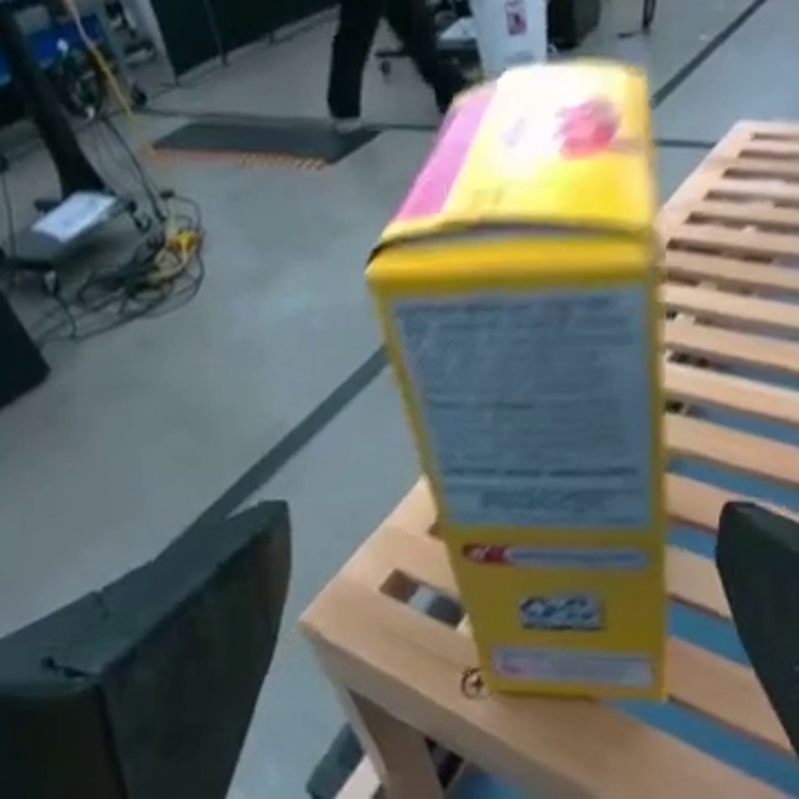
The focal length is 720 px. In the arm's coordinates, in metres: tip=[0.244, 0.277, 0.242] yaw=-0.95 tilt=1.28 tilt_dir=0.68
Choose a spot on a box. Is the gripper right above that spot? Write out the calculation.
Box: pixel (535, 378)
Spot straight below the gripper: (562, 789)
Offset right in the image ≈ 0.009 m (measured parallel to the ground, though from here the point appears left of the landing spot)
Offset up in the image ≈ 0.017 m
Image right, in the arm's axes = (cos(yaw), sin(yaw)) = (cos(-0.95), sin(-0.95)) = (0.582, -0.813)
Image up, in the arm's axes = (-sin(yaw), cos(yaw)) = (0.813, 0.582)
Move = offset right · image right + offset up · image up = 0.009 · (0.582, -0.813) + 0.017 · (0.813, 0.582) = (0.019, 0.003) m
Target = tip + move = (0.244, 0.277) + (0.019, 0.003) = (0.263, 0.280) m
Distance to move = √(0.019² + 0.003²) = 0.019 m
Lined up (within 0.02 m)? 0.019 < 0.02, so yes
